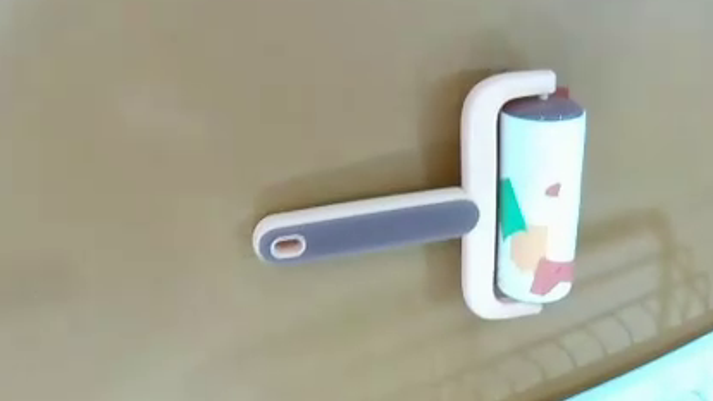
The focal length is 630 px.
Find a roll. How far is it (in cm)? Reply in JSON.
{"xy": [539, 126], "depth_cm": 27.6}
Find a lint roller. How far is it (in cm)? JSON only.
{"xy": [514, 209], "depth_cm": 30.5}
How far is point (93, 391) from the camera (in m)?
0.326
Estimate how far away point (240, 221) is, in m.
0.304
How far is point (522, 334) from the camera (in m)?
0.389
